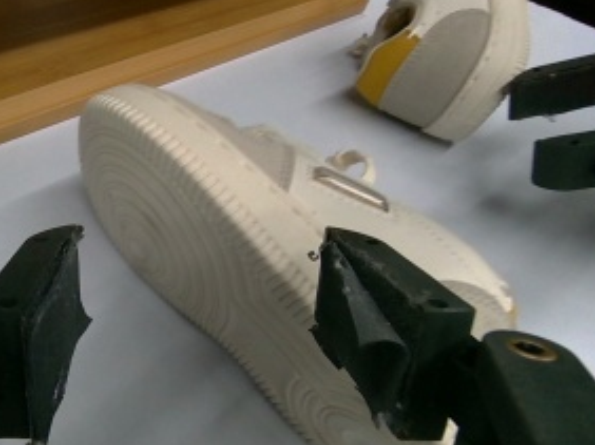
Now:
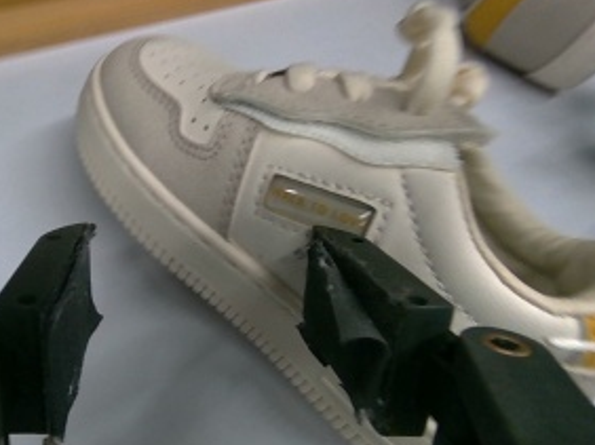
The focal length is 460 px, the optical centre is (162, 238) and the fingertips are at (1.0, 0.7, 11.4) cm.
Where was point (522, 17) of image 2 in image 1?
[402, 84]
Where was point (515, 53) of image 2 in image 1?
[406, 113]
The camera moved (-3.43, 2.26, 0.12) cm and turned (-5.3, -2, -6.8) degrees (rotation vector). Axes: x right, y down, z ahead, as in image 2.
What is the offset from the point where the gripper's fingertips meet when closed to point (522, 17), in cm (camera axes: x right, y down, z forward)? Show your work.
Same point in image 1: (402, 84)
Lens distortion: small
Without the rotation = (402, 84) rotated by (5.3, 2, 6.8) degrees = (452, 64)
Shift in x = 452 - 522 = -70 px
Pixels from centre = 452 - 162 = 290 px
Depth = (focal length × move right - pixels from centre × move ahead) / shift = (460 × (-3.43) - 290 × 0.12) / (-70) = (-1577.8 - 34.8) / (-70) = -1612.6 / (-70) = 23.0 cm
Right of the camera ≈ 18.2 cm
Down from the camera ≈ -11.2 cm
From the fingertips = (right, down, depth) - fingertips = (18.2, -11.2, 23.0) - (1.0, 0.7, 11.4) = (17.2, -11.9, 11.6) cm
Between the fingers? no
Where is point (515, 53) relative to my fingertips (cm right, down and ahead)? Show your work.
Same point in image 1: (406, 113)
Lens distortion: small
Without the rotation = (406, 113) rotated by (5.3, 2, 6.8) degrees = (450, 96)
Shift in x = 450 - 515 = -65 px
Pixels from centre = 450 - 162 = 288 px
Depth = (focal length × move right - pixels from centre × move ahead) / shift = (460 × (-3.43) - 288 × 0.12) / (-65) = (-1577.8 - 34.56) / (-65) = -1612.36 / (-65) = 24.8 cm
Right of the camera ≈ 19.3 cm
Down from the camera ≈ -10.1 cm
From the fingertips = (right, down, depth) - fingertips = (19.3, -10.1, 24.8) - (1.0, 0.7, 11.4) = (18.3, -10.8, 13.4) cm
Between the fingers? no
